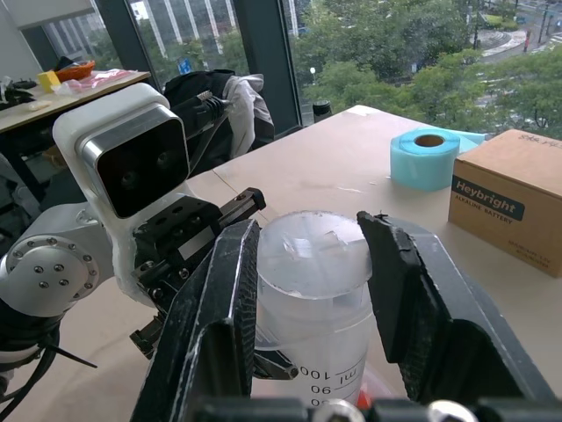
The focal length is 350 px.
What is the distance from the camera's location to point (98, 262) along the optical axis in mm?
241

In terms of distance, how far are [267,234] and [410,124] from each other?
589 millimetres

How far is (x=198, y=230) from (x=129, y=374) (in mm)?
251

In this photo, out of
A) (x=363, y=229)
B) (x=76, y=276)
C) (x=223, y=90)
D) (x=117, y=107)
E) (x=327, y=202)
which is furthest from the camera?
(x=223, y=90)

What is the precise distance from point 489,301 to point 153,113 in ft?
0.432

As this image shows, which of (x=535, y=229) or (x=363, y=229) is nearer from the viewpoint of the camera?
(x=363, y=229)

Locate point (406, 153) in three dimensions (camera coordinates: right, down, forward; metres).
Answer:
(0.170, -0.078, 0.463)

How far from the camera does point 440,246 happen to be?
72mm

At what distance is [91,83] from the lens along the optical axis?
1342 mm

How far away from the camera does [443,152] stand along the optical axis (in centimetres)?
44.4

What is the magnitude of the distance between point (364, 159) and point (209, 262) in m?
0.530

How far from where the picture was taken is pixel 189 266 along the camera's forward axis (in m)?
0.163

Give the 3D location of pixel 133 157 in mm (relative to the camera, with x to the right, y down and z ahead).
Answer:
(-58, -22, 140)

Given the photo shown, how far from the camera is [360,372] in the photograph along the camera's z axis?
12.9cm

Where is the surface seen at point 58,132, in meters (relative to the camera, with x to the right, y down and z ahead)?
(-0.086, -0.031, 0.136)

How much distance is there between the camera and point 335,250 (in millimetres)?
105

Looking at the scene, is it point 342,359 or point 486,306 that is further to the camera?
point 342,359

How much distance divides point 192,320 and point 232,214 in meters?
0.122

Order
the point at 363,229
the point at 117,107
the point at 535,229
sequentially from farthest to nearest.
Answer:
the point at 535,229
the point at 117,107
the point at 363,229

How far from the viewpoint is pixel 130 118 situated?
137 millimetres

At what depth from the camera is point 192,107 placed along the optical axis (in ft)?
0.561

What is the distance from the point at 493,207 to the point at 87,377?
0.446 metres

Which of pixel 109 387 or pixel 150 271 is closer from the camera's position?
pixel 150 271
